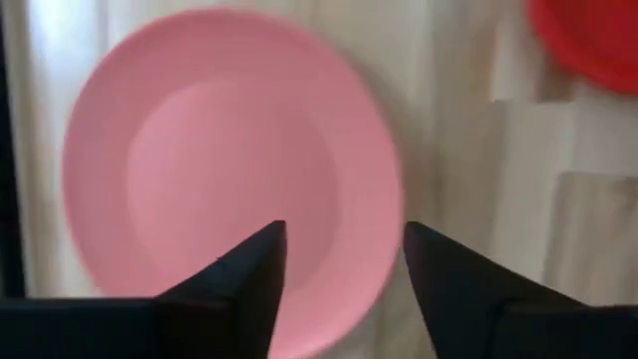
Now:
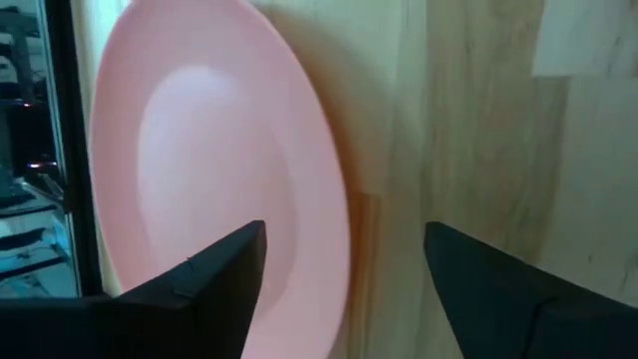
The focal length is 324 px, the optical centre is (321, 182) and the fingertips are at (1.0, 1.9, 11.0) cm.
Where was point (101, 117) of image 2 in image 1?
[81, 124]
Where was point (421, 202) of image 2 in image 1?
[433, 181]
